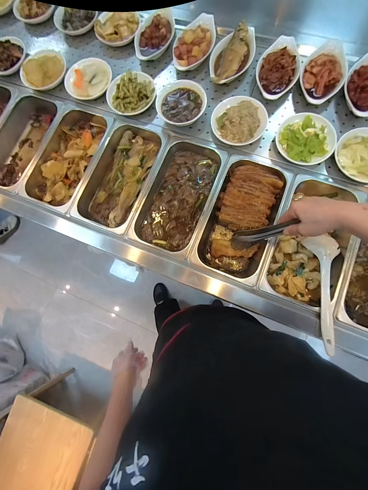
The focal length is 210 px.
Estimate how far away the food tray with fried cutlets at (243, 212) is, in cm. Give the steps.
Edge pixels: (263, 164), (221, 275)
Physical size ≈ 31.3 cm
Size in the image = √((263 - 221)² + (275 - 164)²) = 119 px
Distance from the camera = focal length × physical size / size in the image = 210 × 31.3 / 119 = 55.2 cm
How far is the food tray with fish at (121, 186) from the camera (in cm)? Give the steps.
Edge pixels: (137, 127), (95, 225)
Physical size ≈ 30.3 cm
Size in the image = √((137 - 95)² + (225 - 127)²) = 107 px
Distance from the camera = focal length × physical size / size in the image = 210 × 30.3 / 107 = 59.5 cm
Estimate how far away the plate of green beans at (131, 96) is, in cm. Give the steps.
Edge pixels: (106, 93), (156, 93)
Physical size ≈ 14.2 cm
Size in the image = 156 - 106 = 50 px
Distance from the camera = focal length × physical size / size in the image = 210 × 14.2 / 50 = 59.6 cm
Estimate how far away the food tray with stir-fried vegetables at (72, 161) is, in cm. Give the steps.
Edge pixels: (90, 112), (42, 205)
Physical size ≈ 31.0 cm
Size in the image = √((90 - 42)² + (205 - 112)²) = 105 px
Distance from the camera = focal length × physical size / size in the image = 210 × 31.0 / 105 = 62.0 cm
